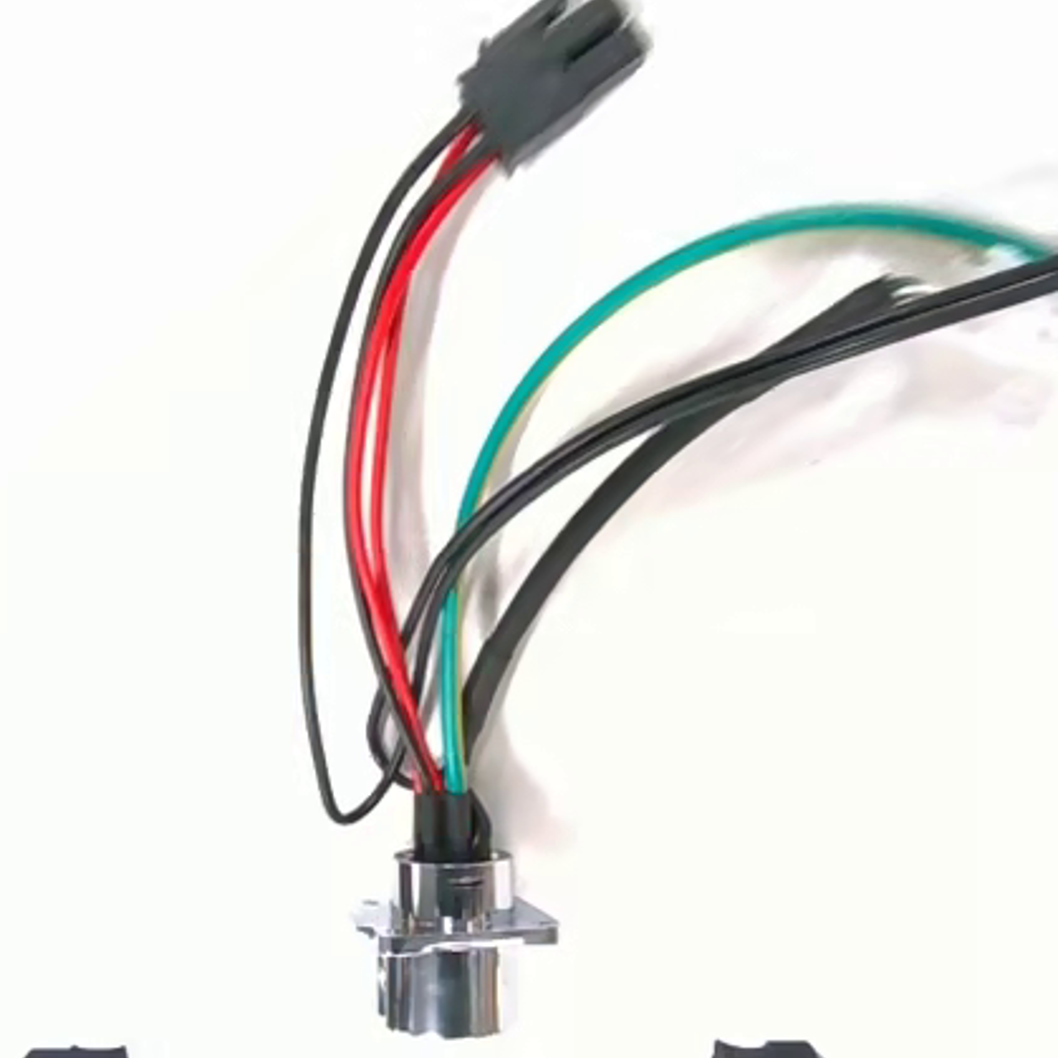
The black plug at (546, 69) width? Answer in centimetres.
1.5 centimetres
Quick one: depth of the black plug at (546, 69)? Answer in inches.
5.2 inches
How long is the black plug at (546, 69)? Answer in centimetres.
2.5 centimetres
